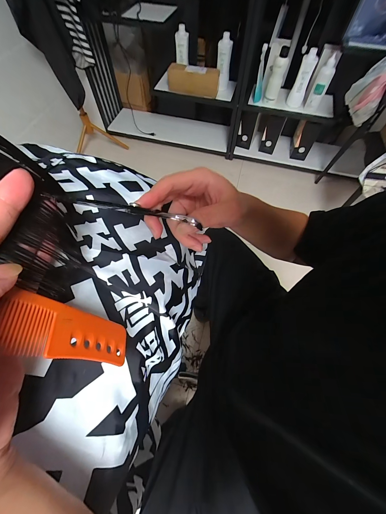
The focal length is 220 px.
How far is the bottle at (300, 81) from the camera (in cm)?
112.9
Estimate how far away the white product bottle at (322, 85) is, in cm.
111.9
